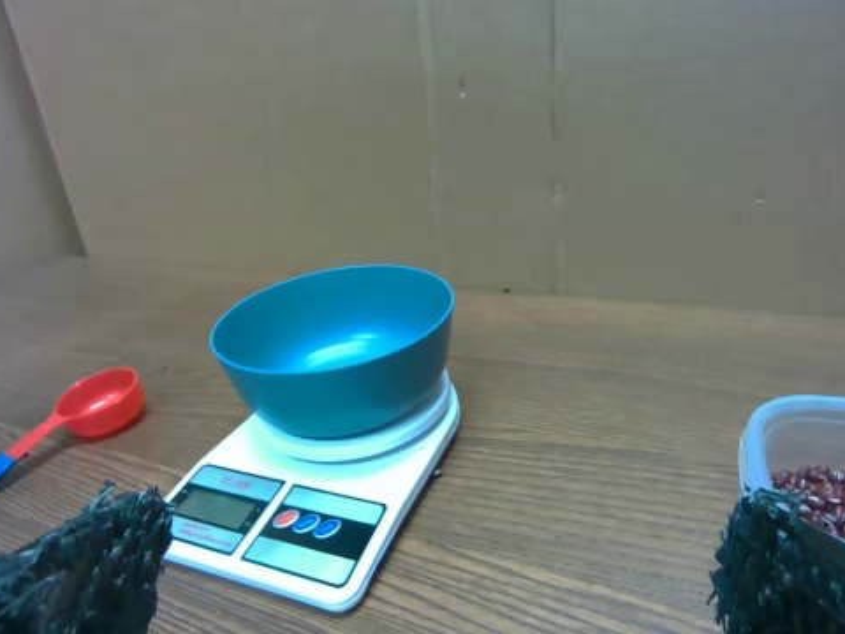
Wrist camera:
### In the left-right direction, how far is the blue bowl at column 328, row 344 from the fingers?
(A) right by 10 cm
(B) left by 10 cm
(B) left by 10 cm

### Where does the white scale at column 293, row 504 sit laterally compared with the fingertips?
(A) left by 10 cm
(B) right by 10 cm
(A) left by 10 cm

### How far forward must the end effector still travel before its fingertips come level with the blue bowl at column 328, row 344?
(A) 19 cm
(B) 34 cm
(B) 34 cm

